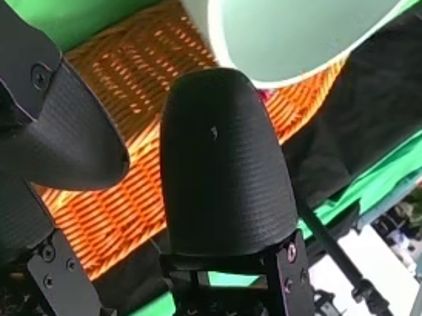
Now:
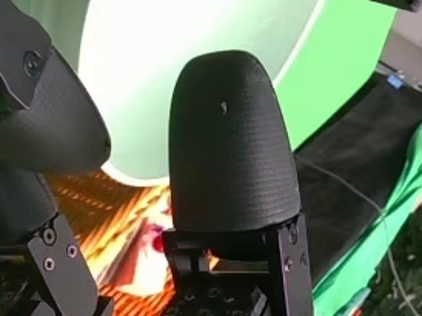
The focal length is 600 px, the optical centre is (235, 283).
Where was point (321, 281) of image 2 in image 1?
[398, 146]
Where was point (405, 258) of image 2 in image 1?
out of view
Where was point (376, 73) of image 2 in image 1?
out of view
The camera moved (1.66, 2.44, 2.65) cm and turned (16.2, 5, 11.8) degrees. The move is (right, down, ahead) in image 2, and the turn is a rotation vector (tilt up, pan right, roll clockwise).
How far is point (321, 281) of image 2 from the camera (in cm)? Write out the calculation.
Match in image 1: (398, 146)
Lens distortion: small
Without the rotation = (398, 146) rotated by (-16.2, -5, -11.8) degrees = (326, 294)
Shift in y = 294 − 281 = 13 px
Pixels from centre = 294 − 283 = 11 px
Depth = (focal length × move down − pixels from centre × move ahead) ÷ shift = (600 × 2.44 − 11 × 2.65) ÷ 13 = (1464 − 29.15) ÷ 13 = 1434.85 ÷ 13 = 110.4 cm
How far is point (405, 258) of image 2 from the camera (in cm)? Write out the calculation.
Match in image 1: out of view, so can't triangulate
Estimated depth ≈ 406.2 cm
